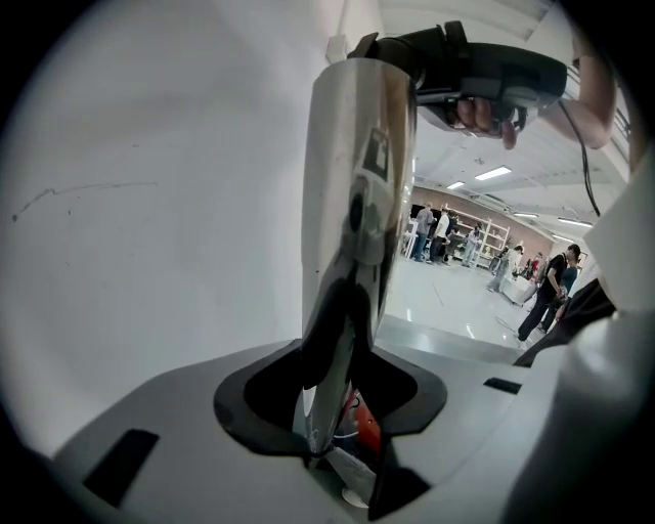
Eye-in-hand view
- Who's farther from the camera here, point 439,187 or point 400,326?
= point 439,187
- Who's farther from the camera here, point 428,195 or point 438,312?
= point 428,195
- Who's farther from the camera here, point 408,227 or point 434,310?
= point 408,227
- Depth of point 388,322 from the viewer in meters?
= 1.33
